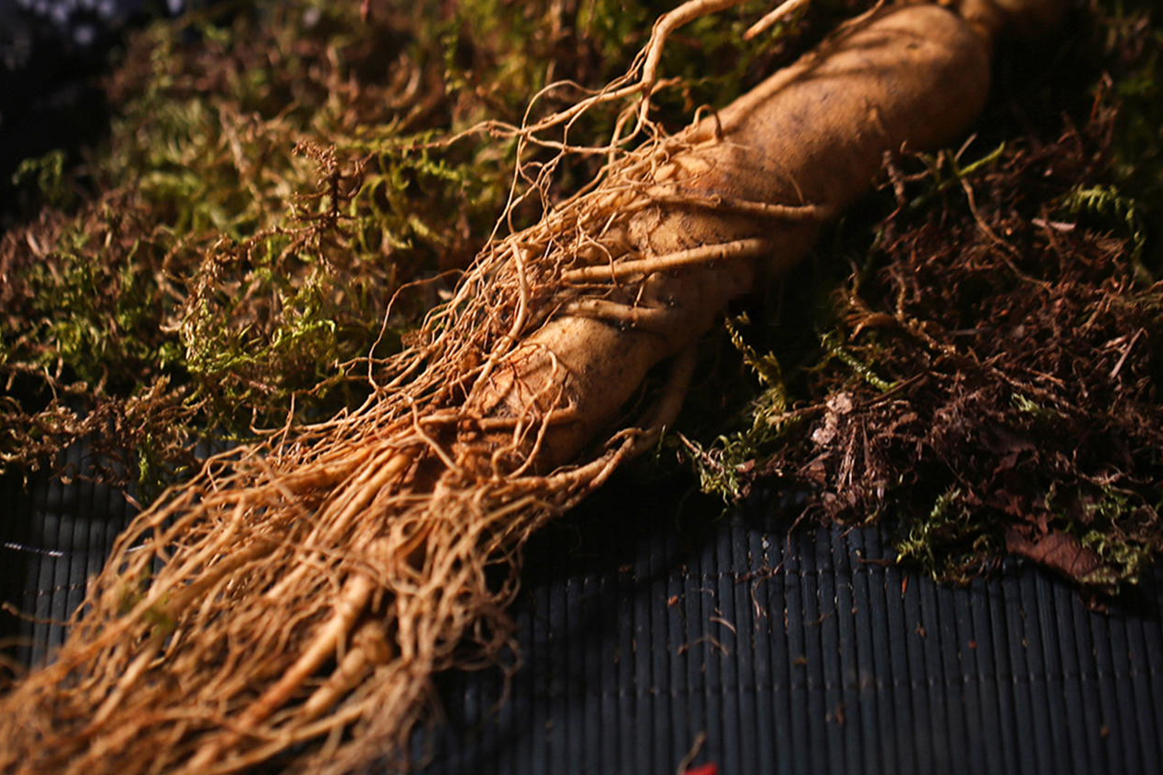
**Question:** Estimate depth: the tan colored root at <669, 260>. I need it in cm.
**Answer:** 21.8 cm

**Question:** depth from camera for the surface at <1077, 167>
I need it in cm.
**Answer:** 24.0 cm

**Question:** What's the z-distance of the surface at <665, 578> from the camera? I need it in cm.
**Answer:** 21.6 cm

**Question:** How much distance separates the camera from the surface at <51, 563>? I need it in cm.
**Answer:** 22.3 cm

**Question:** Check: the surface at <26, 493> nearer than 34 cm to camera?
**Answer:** Yes

